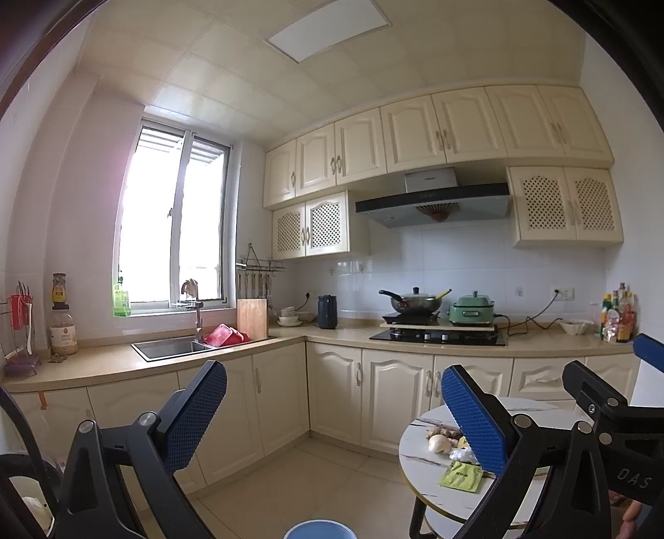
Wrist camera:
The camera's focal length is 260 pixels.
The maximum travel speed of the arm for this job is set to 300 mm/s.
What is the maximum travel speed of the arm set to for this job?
The maximum travel speed of the arm is set to 300 mm/s.
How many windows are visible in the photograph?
There is one window visible in the photograph.
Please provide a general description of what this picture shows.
The picture shows a kitchen with cream-coloured cabinets, a sink beneath a window, a stove with cookware under a range hood, and a small table, with dark gripper arms bearing blue pads in the foreground.
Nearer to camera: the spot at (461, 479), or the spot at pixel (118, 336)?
The spot at (461, 479)
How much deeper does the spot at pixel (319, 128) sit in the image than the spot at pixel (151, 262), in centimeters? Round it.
38cm
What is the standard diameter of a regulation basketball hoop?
18 inches (about 46 cm).
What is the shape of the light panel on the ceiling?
Rectangular.
